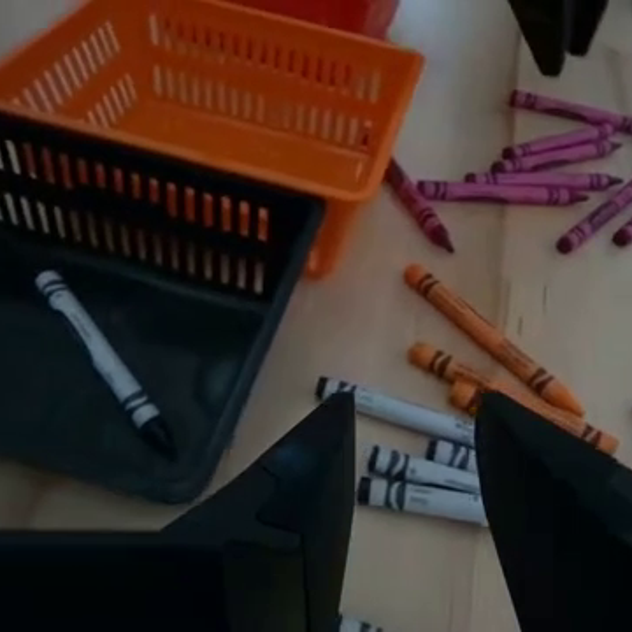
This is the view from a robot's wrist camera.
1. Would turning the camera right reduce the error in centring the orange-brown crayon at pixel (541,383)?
Yes
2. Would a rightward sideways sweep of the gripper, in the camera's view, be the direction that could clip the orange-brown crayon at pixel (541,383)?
Yes
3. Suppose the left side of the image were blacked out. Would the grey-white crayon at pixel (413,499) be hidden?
No
